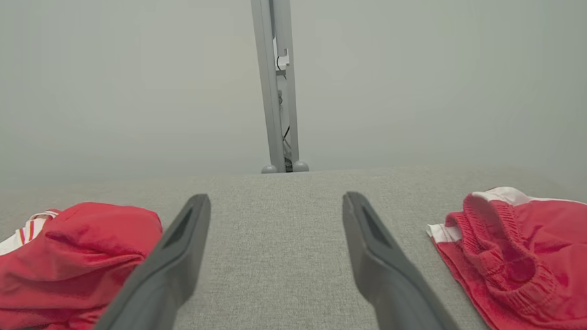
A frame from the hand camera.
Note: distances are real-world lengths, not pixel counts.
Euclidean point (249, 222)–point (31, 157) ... 29.3 in
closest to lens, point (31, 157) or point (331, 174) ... point (331, 174)
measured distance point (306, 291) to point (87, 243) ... 6.7 in
